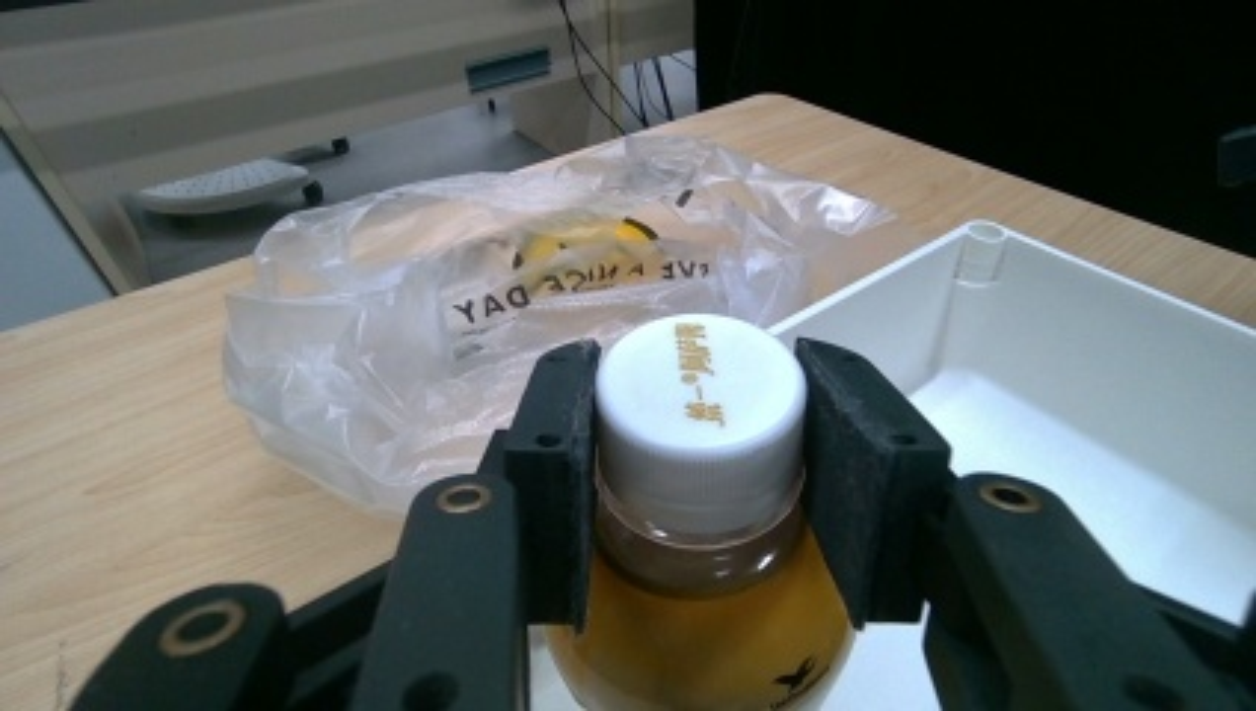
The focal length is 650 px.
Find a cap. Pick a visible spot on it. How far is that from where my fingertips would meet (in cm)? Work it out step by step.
Where the fingertips would meet: pixel (683, 398), depth ≈ 11.4 cm
Cap: pixel (700, 377), depth ≈ 9.0 cm
Ahead = object depth − fingertip depth = 9.0 − 11.4 = -2.4 cm
Right of the fingertips ≈ 0.0 cm
Down from the fingertips ≈ -0.4 cm
Distance = √(ahead² + right² + down²) = √((-2.4)² + 0.0² + (-0.4)²) = 2.4 cm
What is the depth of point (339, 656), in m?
0.07
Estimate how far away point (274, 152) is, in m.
1.30
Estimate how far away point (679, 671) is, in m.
0.08
